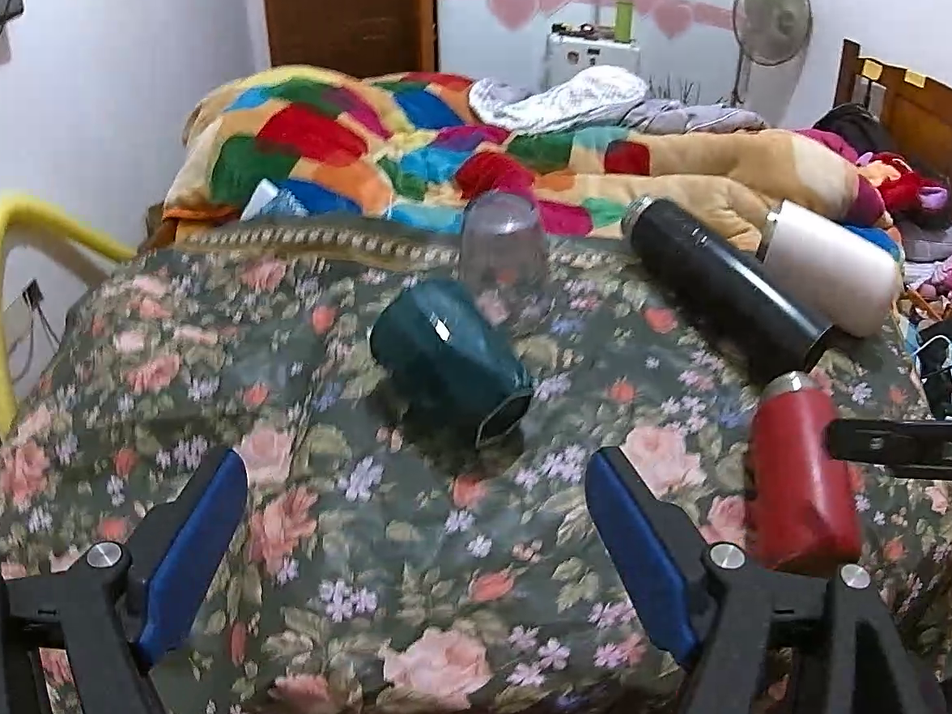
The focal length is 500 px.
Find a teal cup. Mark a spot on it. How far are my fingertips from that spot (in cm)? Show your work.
Where the fingertips would meet: pixel (414, 451), depth ≈ 13.1 cm
Teal cup: pixel (457, 371), depth ≈ 26.2 cm
Ahead = object depth − fingertip depth = 26.2 − 13.1 = 13.1 cm
Right of the fingertips ≈ 2.3 cm
Down from the fingertips ≈ -0.8 cm
Total distance = √(ahead² + right² + down²) = √(13.1² + 2.3² + (-0.8)²) = 13.3 cm
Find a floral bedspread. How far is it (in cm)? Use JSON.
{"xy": [417, 620], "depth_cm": 20.5}
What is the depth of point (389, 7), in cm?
228.5
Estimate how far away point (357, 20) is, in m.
2.342
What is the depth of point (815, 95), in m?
1.322
